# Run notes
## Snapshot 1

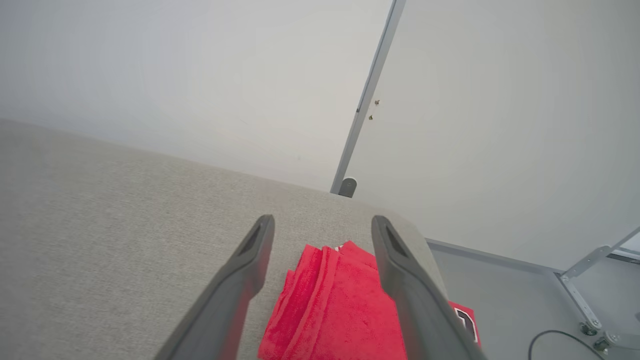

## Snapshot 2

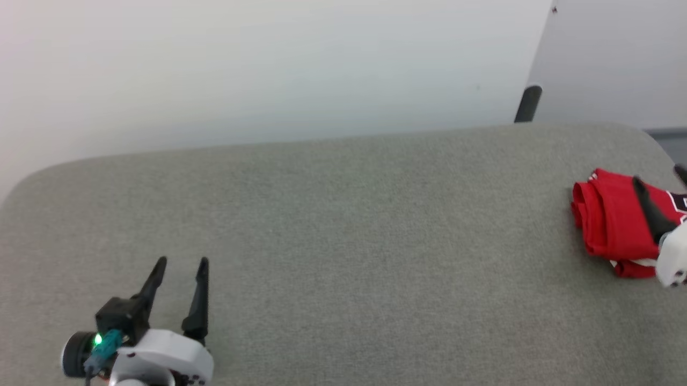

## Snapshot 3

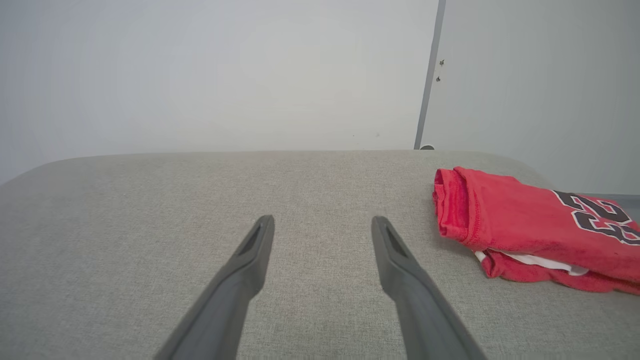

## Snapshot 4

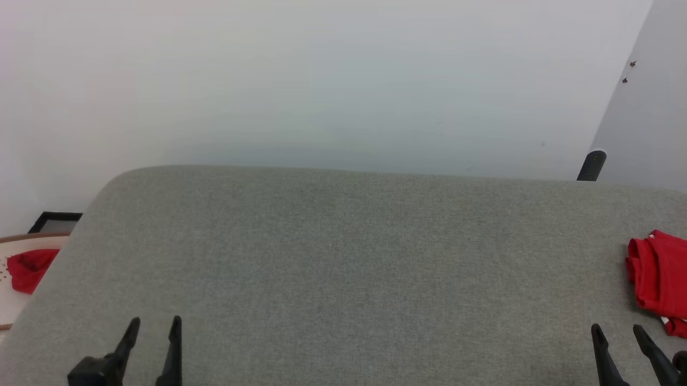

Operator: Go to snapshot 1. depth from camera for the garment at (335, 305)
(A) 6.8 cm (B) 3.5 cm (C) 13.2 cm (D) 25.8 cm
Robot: (D)
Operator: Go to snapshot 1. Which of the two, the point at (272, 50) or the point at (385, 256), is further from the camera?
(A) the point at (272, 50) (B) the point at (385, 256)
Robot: (A)
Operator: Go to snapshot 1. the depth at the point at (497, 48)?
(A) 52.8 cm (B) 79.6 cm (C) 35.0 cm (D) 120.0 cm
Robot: (A)
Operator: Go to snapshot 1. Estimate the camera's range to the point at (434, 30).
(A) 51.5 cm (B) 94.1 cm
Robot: (A)
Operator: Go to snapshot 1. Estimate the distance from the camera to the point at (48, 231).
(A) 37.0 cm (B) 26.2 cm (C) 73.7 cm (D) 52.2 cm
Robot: (B)
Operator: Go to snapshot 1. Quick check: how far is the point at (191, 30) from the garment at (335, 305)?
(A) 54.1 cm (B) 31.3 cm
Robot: (A)
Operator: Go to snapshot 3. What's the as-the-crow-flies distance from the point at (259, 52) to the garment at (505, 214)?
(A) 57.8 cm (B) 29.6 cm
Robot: (A)
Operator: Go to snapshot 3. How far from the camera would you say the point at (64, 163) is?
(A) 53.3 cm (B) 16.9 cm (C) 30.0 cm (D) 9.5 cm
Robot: (A)
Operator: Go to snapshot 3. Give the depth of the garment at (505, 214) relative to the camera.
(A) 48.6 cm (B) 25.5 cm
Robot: (B)
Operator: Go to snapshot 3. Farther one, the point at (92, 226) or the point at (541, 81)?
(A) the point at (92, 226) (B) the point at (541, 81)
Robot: (B)
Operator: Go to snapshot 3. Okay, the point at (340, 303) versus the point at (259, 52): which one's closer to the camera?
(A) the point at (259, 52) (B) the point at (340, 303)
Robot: (B)
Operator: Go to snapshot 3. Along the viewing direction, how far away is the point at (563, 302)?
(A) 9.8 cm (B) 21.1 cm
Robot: (B)
